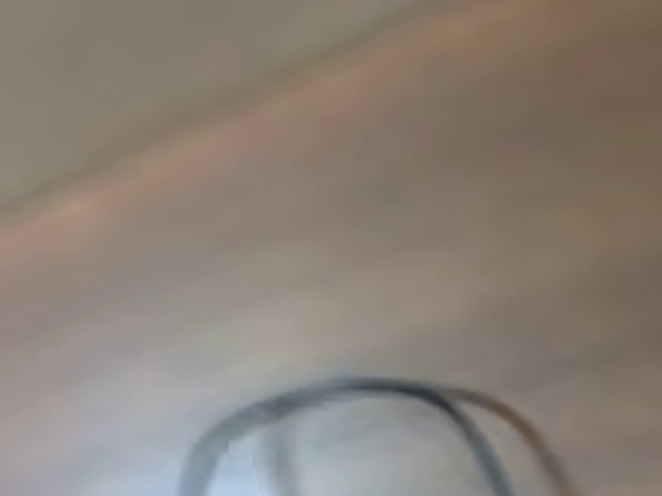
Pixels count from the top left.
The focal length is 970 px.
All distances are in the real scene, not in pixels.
Operator: what is distance between the spot at pixel (x=532, y=262) and the spot at pixel (x=63, y=194)
Robot: around 13.5 inches
Operator: When you look at this picture and think about how far things are from the camera, which would you say is nearer, the spot at pixel (x=63, y=194) or the spot at pixel (x=369, y=4)?
Robot: the spot at pixel (x=369, y=4)
Operator: Please identify which of the spot at pixel (x=532, y=262) and the spot at pixel (x=446, y=10) is nearest the camera.
Robot: the spot at pixel (x=532, y=262)
Operator: Estimate the distance between the camera and the spot at pixel (x=322, y=167).
Robot: around 22.3 inches
